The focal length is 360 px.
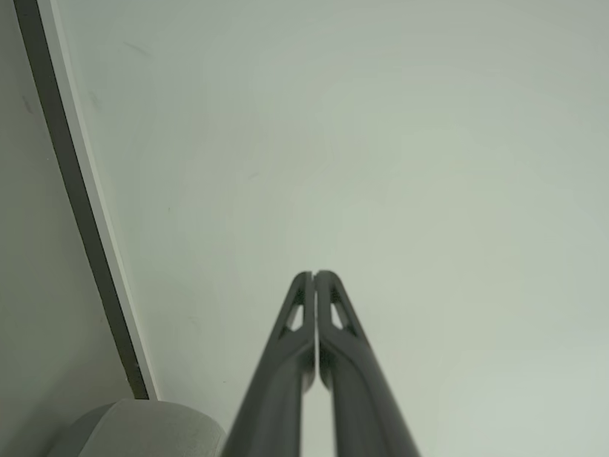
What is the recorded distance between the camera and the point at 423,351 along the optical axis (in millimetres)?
844

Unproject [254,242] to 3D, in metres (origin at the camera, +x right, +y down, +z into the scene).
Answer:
(-0.102, 0.030, 0.749)

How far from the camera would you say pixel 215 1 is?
577 millimetres

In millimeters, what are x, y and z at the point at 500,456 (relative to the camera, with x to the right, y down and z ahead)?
(566, 657, 978)

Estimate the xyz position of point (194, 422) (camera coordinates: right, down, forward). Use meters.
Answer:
(-0.206, 0.366, 0.656)

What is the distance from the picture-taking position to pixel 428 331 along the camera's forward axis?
0.819m

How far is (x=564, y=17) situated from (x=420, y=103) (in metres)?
0.243

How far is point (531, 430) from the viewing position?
92.7 cm

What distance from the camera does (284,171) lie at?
68.3cm

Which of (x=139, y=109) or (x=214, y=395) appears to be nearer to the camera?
(x=139, y=109)

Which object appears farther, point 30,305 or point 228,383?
point 228,383

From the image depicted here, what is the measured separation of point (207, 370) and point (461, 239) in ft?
2.268

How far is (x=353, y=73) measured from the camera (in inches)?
23.96

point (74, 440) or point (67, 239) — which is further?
point (67, 239)

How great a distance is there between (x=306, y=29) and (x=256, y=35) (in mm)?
81

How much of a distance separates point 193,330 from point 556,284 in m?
0.820

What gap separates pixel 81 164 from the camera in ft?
2.256

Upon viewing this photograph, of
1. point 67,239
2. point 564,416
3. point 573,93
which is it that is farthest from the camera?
point 564,416

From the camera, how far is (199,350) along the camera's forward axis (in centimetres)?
88.5

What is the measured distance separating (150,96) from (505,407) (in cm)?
108.8

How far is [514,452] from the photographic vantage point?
38.12 inches

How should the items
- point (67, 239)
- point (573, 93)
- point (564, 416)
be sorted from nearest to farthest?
point (573, 93), point (67, 239), point (564, 416)

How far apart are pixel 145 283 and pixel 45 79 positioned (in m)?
0.431
